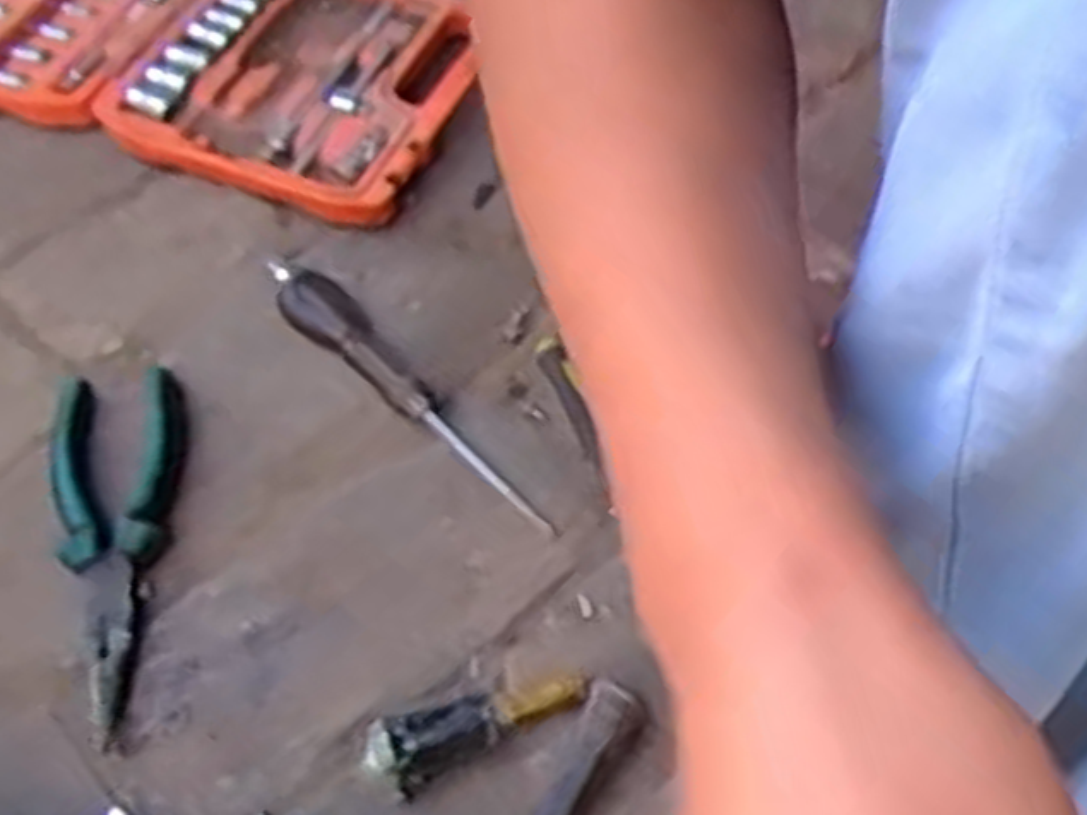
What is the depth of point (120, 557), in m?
0.565
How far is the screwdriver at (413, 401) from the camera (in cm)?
62.3
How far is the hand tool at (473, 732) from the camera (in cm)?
52.5
